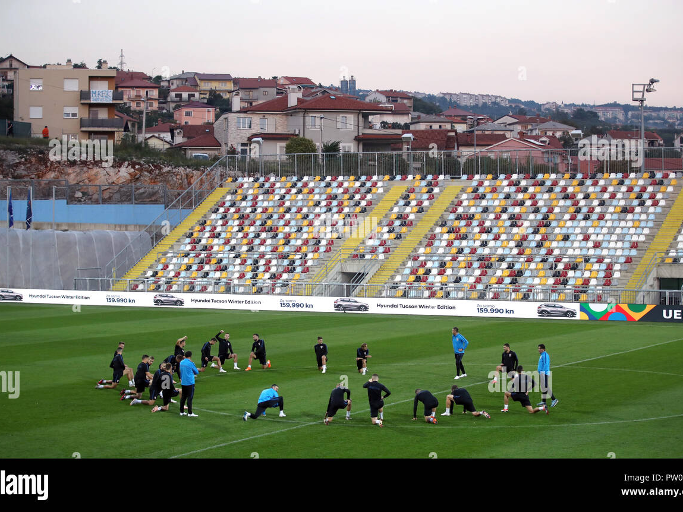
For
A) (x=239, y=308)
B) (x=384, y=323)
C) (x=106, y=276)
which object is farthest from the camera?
(x=106, y=276)

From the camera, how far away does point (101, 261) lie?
59499mm

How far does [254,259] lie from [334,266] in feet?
18.6

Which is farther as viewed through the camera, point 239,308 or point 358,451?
point 239,308

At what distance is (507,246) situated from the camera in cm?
5190

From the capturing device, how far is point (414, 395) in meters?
24.2

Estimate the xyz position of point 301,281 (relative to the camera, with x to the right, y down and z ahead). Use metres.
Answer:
(-2.39, 1.55, 52.63)

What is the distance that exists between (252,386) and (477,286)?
2418 centimetres

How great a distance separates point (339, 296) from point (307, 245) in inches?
269

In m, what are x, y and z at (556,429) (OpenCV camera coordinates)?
(4.91, 3.96, 19.98)

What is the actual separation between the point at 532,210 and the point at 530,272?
7.34m

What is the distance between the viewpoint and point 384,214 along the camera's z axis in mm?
58646

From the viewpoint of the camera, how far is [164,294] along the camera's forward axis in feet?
167

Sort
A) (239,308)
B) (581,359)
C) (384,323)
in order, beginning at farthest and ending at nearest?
(239,308) > (384,323) > (581,359)

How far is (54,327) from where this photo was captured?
132 feet

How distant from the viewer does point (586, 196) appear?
54.8 m

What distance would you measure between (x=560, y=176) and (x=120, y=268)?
29.9 m

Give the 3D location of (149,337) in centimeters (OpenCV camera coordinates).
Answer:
(-799, 340, 3650)

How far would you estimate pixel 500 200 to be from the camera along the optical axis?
186 feet

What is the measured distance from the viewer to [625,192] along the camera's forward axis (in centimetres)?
5428

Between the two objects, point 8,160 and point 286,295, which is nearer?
point 286,295

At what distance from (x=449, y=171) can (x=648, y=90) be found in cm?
1515

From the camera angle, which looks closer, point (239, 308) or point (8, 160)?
point (239, 308)
